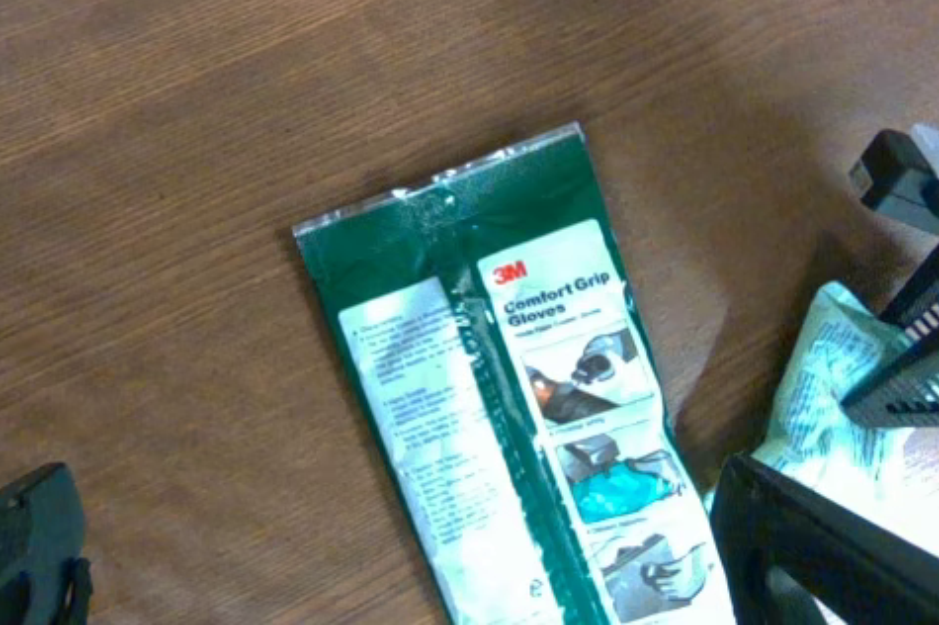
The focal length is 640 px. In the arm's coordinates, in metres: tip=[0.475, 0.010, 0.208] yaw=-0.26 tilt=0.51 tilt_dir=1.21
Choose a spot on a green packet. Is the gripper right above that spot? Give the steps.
Green packet: pixel (467, 267)
Spot straight below the gripper: (373, 364)
Offset right in the image: about 0.044 m
Offset up in the image: about 0.047 m
Image right, in the arm's axes = (cos(yaw), sin(yaw)) = (cos(-0.26), sin(-0.26)) = (0.966, -0.257)
Image up, in the arm's axes = (-sin(yaw), cos(yaw)) = (0.257, 0.966)
Move = offset right * image right + offset up * image up = 0.044 * (0.966, -0.257) + 0.047 * (0.257, 0.966) = (0.055, 0.034) m
Goal = tip + move = (0.475, 0.010) + (0.055, 0.034) = (0.530, 0.044) m
Length of the move = sqrt(0.055^2 + 0.034^2) = 0.065 m
Lined up (within 0.02 m)? 0.065 >= 0.02, so no
